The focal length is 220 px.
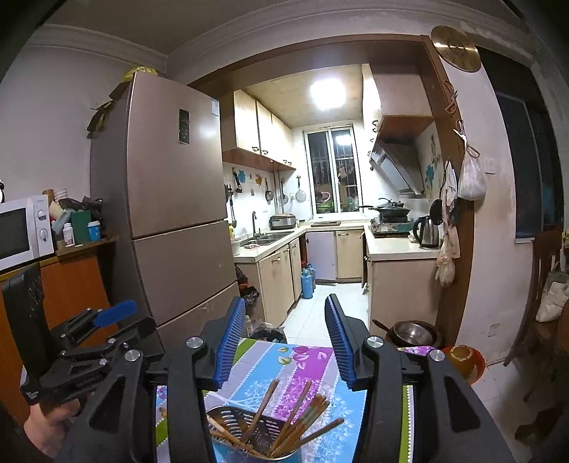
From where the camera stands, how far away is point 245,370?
530 mm

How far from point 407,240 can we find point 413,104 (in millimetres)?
1020

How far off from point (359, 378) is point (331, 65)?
63.56 inches

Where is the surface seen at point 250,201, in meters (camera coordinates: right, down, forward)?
(-0.400, -0.513, 2.661)

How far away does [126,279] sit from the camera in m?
0.743

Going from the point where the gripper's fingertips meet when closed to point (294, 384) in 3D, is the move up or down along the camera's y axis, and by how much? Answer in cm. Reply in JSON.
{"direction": "down", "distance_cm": 31.5}

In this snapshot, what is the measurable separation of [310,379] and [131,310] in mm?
452

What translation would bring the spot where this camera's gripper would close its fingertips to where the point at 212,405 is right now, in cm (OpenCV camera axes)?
(-17.0, 34.8, 26.5)

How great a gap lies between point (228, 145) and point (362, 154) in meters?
2.115

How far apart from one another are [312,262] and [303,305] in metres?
0.717

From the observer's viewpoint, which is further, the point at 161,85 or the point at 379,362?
the point at 161,85

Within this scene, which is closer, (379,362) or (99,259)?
(379,362)

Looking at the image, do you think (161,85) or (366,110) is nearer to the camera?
(161,85)

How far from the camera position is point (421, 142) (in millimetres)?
1425

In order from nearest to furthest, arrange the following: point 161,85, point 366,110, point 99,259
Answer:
point 161,85 < point 99,259 < point 366,110

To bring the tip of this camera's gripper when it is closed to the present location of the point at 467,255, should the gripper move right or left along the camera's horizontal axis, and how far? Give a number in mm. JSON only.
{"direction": "right", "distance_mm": 978}

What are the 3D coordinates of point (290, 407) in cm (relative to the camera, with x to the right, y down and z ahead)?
(1.6, 36.5, 38.6)

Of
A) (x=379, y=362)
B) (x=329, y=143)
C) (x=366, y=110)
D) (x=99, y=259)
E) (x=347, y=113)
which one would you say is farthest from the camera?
(x=329, y=143)

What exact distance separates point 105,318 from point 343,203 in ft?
10.991

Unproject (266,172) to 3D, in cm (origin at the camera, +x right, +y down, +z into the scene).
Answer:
(-23.8, -101.8, 307.6)

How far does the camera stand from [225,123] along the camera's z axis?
5.416ft

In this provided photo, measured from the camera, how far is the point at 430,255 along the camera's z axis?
1.160 m

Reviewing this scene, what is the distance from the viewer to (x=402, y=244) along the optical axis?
4.764 ft

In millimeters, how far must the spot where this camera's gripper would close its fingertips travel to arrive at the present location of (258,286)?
1553

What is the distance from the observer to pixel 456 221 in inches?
36.17

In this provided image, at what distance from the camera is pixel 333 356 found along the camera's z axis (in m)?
0.557

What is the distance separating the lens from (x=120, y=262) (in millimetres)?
745
